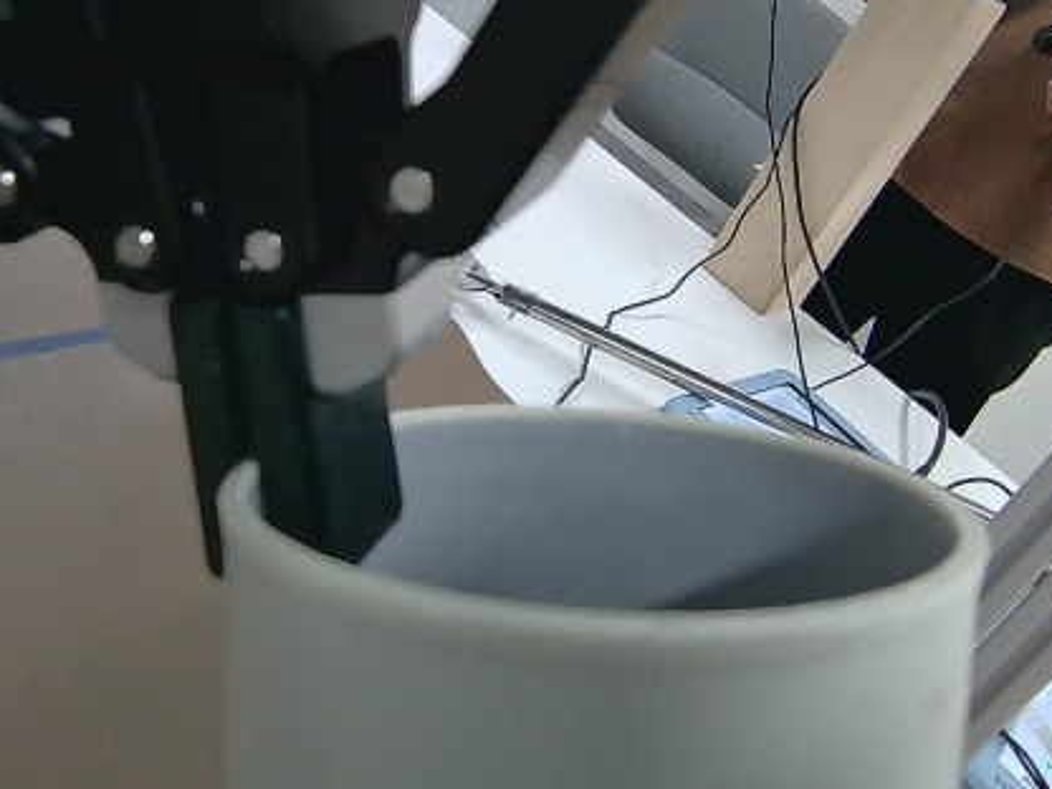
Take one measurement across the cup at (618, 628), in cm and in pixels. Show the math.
Physical span ~ 9.0 cm
Endpoints: (226, 628), (972, 628)
Span in pixels = 972 - 226 = 746 px
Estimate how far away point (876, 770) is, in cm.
12.7
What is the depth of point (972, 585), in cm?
13.9
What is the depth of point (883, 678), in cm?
12.7
